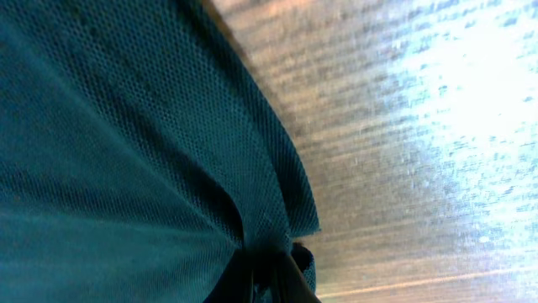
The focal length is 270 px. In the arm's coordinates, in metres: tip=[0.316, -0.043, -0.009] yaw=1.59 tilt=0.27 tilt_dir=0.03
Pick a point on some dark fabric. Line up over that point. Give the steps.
Dark fabric: pixel (154, 182)
Going straight down, the gripper lands at: (266, 243)
Gap right in the image ≈ -0.030 m
Gap up in the image ≈ 0.033 m
Image right, in the arm's axes = (cos(yaw), sin(yaw)) = (cos(1.59), sin(1.59)) = (-0.019, 1.000)
Image up, in the arm's axes = (-sin(yaw), cos(yaw)) = (-1.000, -0.019)
Move = gap right · image right + gap up · image up = -0.030 · (-0.019, 1.000) + 0.033 · (-1.000, -0.019) = (-0.032, -0.031) m
Target = tip + move = (0.316, -0.043) + (-0.032, -0.031) = (0.284, -0.074) m
Distance to move = √((-0.032)² + (-0.031)²) = 0.045 m
Already lined up (within 0.02 m)? 0.045 ≥ 0.02, so no
